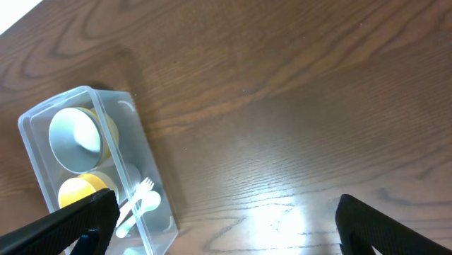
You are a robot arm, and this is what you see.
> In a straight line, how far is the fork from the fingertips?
12.9 inches
